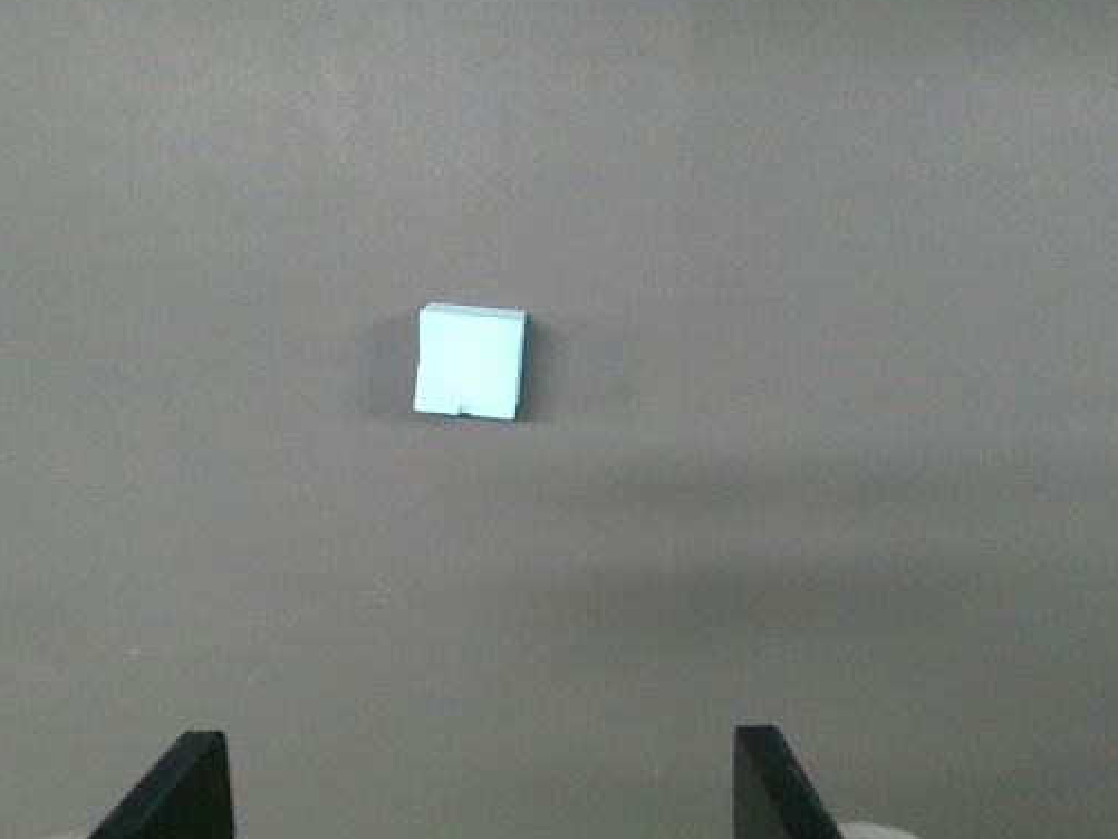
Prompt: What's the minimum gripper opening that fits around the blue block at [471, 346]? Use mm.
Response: 60 millimetres.

